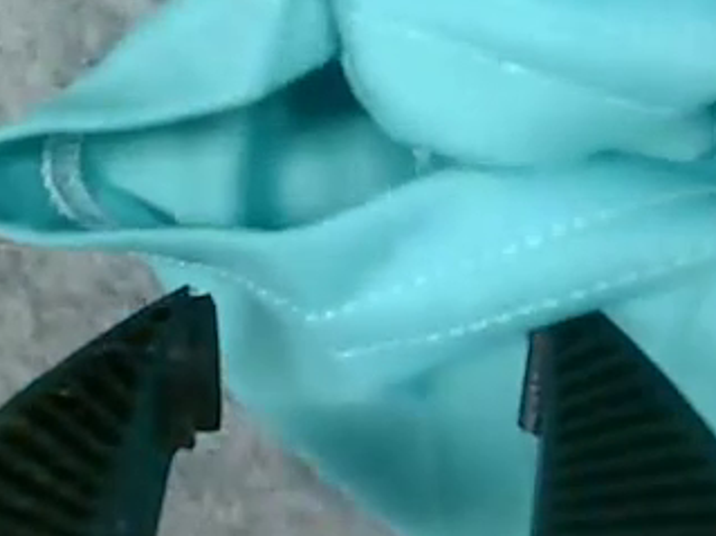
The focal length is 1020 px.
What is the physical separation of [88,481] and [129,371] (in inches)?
0.73

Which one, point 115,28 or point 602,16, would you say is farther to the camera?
point 115,28

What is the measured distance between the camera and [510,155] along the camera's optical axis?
0.12 meters

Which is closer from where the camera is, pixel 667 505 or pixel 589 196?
pixel 667 505

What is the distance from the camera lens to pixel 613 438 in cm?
10.6

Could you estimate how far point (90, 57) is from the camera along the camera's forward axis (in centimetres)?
13.5

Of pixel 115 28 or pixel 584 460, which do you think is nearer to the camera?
pixel 584 460

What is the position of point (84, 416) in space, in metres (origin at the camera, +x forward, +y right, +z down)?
(0.107, -0.029, 0.016)

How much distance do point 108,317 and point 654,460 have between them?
88 mm

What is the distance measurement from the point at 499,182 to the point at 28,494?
0.06m

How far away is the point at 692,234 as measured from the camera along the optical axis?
123mm

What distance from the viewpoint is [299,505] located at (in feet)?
0.58

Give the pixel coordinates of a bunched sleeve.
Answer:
(418,155)

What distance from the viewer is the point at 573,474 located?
100 millimetres

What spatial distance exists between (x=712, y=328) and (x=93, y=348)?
7.8 centimetres

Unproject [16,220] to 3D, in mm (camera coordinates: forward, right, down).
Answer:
(129, -44, -6)

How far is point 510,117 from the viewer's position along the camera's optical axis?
11.4 centimetres

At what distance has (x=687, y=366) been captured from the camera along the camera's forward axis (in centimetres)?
13.8
